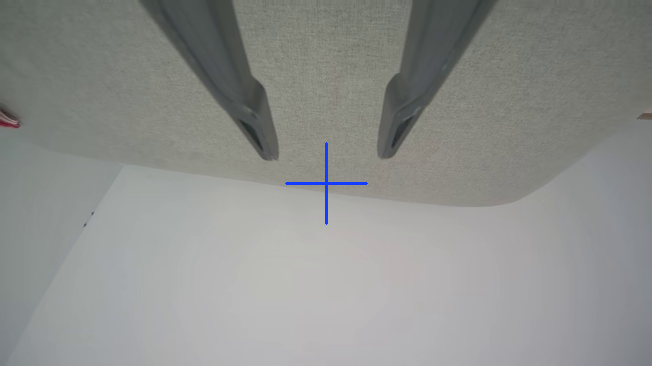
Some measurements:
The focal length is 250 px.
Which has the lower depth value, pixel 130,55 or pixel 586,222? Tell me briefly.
The closer one is pixel 130,55.

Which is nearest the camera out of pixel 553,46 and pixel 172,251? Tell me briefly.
Pixel 553,46 is closer.

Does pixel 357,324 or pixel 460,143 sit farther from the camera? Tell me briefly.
I think pixel 357,324.

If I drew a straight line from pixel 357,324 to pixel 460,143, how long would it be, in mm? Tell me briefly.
That's roughly 412 mm.

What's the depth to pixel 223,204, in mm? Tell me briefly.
About 679 mm.

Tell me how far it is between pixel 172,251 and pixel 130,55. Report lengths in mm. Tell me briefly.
~510 mm

